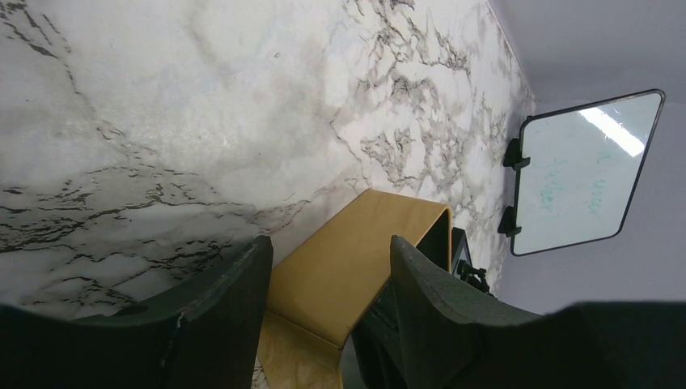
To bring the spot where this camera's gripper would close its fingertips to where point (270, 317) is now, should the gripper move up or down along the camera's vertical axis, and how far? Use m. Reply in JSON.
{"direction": "down", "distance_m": 0.029}

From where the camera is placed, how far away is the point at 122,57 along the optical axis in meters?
0.095

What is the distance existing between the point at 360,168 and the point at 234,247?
94mm

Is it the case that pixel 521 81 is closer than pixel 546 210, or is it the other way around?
pixel 521 81

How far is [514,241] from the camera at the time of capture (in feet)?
2.186

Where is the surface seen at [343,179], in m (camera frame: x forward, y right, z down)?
(0.194, -0.002, -0.011)

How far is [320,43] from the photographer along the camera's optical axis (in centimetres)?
15.9

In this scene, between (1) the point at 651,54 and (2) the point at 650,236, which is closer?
(1) the point at 651,54

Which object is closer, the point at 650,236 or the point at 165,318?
the point at 165,318

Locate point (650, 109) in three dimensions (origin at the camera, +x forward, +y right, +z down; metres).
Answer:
(0.517, 0.454, -0.132)

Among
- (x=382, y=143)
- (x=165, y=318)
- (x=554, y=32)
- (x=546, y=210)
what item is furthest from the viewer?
(x=546, y=210)

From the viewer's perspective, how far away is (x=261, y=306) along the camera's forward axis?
129mm

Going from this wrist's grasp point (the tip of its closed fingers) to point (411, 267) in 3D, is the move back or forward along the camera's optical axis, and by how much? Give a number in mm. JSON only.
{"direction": "back", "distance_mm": 44}

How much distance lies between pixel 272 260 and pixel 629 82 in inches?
27.26

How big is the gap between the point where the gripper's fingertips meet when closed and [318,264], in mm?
16

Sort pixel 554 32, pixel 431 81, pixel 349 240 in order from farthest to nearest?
1. pixel 554 32
2. pixel 431 81
3. pixel 349 240

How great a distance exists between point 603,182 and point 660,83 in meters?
0.176

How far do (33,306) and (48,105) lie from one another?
2.00 inches

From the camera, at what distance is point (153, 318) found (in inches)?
2.49

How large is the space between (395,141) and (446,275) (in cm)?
15.2

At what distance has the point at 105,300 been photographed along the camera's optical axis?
0.103 m

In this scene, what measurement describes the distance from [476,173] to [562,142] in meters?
0.212

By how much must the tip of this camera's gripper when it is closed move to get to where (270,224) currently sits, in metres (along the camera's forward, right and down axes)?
(0.005, -0.026, -0.007)

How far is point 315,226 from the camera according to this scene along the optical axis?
18.2cm

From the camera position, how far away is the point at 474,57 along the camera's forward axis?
34.4 centimetres

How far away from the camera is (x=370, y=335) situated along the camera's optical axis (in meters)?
0.190

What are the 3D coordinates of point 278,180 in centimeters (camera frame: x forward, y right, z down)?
(15.3, -3.0, -0.8)
